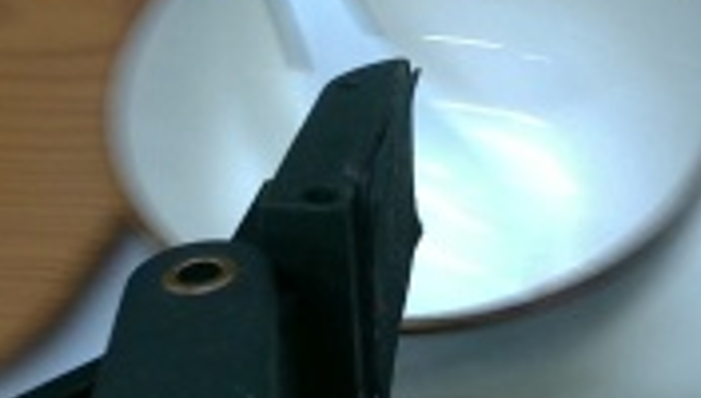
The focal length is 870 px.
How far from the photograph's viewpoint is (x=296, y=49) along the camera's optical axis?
18.6cm

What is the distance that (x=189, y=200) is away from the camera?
16.8 cm

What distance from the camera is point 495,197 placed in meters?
0.19

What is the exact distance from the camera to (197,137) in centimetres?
17.9

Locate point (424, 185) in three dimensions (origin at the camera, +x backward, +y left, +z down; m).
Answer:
(-0.187, -0.016, -0.003)

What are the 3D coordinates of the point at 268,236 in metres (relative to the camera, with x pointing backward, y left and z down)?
(-0.077, 0.007, 0.003)

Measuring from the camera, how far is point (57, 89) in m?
0.27

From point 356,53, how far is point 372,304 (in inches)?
4.41

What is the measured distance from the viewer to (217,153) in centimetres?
18.3

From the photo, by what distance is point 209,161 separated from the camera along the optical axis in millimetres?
181

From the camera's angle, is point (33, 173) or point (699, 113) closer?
point (699, 113)

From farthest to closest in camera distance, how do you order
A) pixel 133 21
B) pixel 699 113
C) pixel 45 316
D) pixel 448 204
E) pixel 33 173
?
pixel 133 21
pixel 33 173
pixel 45 316
pixel 448 204
pixel 699 113

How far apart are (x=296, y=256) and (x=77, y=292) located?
16.1cm

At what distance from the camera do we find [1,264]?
236mm

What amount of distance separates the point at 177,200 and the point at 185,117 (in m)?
0.02

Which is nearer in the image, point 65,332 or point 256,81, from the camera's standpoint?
point 256,81

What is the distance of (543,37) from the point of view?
0.20 meters

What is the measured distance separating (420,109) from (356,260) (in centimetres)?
11.5

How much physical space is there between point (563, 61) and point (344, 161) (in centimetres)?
13.1

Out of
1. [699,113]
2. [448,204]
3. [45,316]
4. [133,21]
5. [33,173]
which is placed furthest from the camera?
[133,21]

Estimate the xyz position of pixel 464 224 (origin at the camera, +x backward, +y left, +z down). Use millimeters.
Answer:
(-184, -24, 5)

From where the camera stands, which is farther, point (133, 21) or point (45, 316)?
point (133, 21)

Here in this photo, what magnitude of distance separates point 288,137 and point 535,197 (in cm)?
5.7
